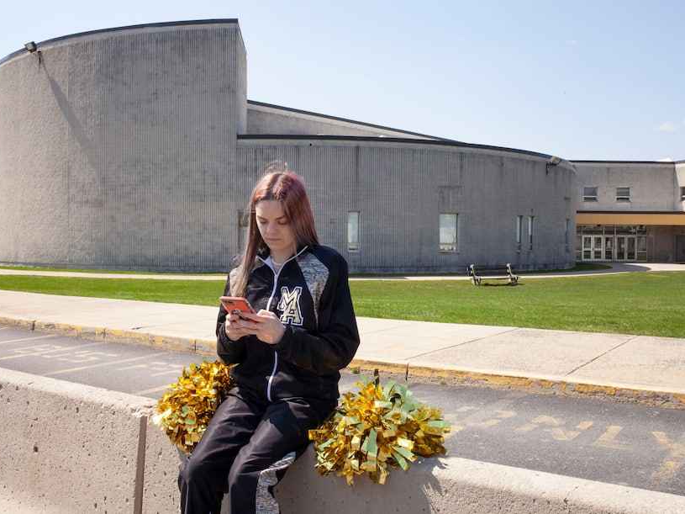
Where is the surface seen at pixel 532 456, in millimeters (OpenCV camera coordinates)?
(1476, 1549, 5348)

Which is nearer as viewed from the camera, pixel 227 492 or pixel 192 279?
pixel 227 492

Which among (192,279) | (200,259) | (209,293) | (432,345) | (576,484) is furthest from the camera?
(200,259)

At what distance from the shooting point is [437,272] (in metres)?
33.8

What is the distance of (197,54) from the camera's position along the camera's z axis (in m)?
33.0

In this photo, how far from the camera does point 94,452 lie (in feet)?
11.9

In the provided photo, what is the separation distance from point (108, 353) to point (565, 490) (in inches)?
346

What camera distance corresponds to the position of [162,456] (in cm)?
343

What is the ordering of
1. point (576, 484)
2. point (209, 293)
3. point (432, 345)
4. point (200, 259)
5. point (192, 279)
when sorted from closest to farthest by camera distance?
point (576, 484), point (432, 345), point (209, 293), point (192, 279), point (200, 259)

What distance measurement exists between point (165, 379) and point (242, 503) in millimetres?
5528

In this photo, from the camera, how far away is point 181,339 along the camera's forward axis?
10.4m

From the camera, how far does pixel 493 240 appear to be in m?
35.7

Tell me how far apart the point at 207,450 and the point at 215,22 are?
107ft

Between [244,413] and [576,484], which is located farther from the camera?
[244,413]

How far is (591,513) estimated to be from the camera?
7.80ft

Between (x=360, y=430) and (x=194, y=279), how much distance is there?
2527 centimetres

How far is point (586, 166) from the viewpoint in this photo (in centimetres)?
5946

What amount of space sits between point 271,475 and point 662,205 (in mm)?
62825

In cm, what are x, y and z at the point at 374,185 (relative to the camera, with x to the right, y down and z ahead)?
(152, -341, 3271)

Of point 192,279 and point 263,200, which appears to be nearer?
point 263,200

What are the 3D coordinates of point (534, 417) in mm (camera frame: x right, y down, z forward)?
(1832, 1536, 6580)

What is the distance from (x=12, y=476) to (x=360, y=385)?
7.62 ft

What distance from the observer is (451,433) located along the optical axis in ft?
19.4
